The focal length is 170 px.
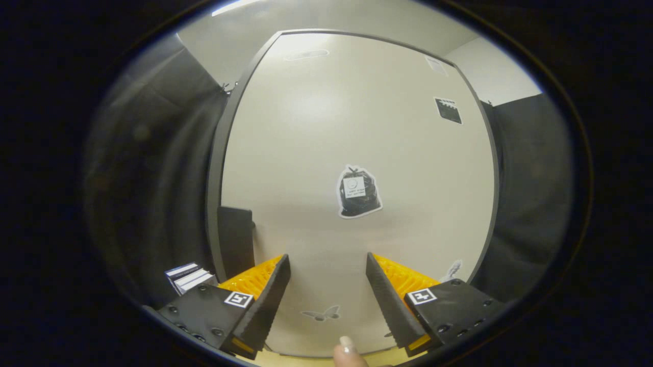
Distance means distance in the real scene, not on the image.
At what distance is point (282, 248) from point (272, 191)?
0.066 m

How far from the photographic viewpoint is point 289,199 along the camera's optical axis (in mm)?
156

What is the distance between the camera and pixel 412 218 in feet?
0.499

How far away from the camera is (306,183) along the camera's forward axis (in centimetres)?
15.7

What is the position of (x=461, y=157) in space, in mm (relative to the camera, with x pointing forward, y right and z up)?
(159, 163, 46)

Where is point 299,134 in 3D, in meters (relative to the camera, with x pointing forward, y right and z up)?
(0.161, -0.032, 0.066)

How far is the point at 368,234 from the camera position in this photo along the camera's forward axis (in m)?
0.152

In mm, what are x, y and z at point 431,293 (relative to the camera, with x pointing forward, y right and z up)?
(61, 55, -65)

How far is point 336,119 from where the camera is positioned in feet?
0.533

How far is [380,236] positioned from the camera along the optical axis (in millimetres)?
151

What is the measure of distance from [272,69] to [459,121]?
28.5cm

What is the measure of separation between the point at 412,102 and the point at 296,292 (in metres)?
0.292

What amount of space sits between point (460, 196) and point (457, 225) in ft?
0.128

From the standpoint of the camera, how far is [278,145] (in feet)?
0.527

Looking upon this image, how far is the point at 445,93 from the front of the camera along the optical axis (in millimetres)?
169

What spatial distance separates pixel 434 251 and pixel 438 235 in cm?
2.1

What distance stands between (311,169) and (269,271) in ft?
0.366

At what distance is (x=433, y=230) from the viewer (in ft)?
0.493
